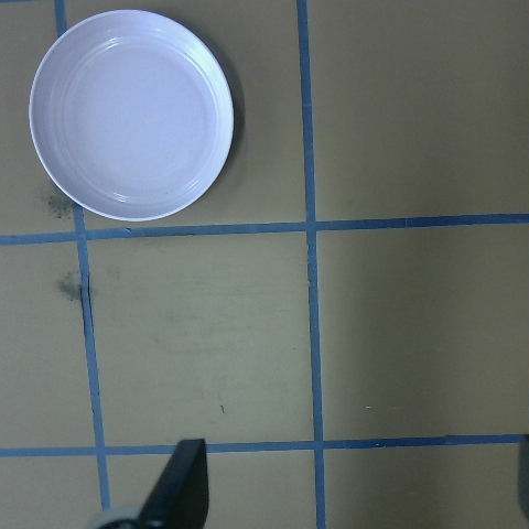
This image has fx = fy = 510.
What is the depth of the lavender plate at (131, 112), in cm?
50.0
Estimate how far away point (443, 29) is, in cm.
50.2
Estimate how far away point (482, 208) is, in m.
0.522
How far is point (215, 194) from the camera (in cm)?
52.5
